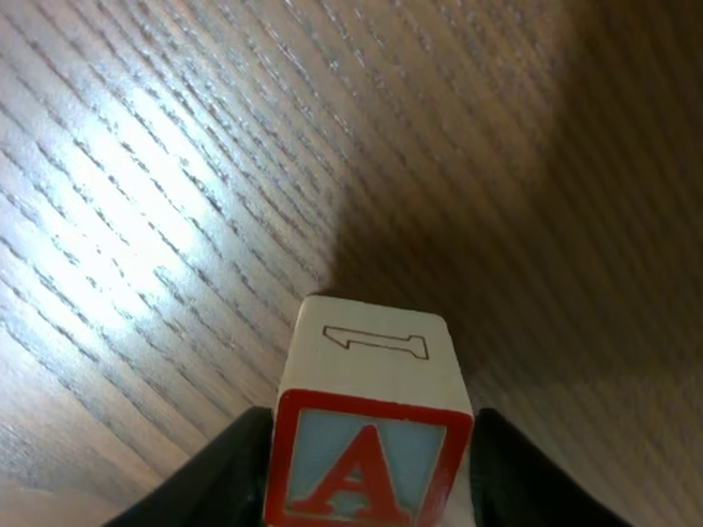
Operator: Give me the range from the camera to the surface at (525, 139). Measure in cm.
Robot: 8.5 cm
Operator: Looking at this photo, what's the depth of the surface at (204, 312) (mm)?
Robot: 100 mm
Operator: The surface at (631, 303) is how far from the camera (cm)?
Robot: 9.7 cm
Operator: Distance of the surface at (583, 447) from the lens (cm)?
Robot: 11.3 cm
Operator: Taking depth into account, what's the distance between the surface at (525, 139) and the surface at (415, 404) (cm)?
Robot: 5.1 cm
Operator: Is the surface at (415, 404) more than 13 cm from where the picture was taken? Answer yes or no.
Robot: No
